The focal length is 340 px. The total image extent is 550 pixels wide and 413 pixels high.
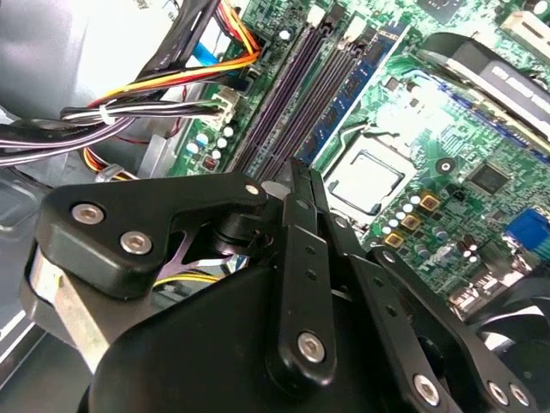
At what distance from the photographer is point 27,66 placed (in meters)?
0.232

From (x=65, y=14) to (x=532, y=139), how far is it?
0.875ft

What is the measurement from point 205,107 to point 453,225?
187 millimetres

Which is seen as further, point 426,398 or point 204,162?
point 204,162

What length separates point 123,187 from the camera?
0.087 meters

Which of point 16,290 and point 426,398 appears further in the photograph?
point 16,290

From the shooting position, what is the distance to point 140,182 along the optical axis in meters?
0.092

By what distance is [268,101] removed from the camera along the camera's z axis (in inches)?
8.01

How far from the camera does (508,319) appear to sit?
20.4 centimetres

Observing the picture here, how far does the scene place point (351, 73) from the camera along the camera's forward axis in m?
0.178

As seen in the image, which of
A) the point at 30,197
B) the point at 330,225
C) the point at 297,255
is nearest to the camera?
the point at 297,255

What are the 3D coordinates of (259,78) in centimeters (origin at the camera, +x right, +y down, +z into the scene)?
(-0.8, -7.4, 20.1)

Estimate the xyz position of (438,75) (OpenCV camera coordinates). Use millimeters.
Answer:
(79, -62, 163)

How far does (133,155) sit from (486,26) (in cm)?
23.6

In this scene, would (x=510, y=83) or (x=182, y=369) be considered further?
(x=510, y=83)

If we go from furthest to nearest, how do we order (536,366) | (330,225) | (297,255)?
(536,366)
(330,225)
(297,255)

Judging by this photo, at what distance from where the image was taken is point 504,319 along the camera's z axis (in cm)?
20.5

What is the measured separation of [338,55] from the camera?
18.9 centimetres

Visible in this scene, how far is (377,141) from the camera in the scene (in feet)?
0.695

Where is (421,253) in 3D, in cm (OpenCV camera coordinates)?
(10.9, 3.7, 25.2)

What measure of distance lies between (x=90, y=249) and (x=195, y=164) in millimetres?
172

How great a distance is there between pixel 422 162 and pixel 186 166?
15.9 cm

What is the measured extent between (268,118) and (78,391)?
216 mm
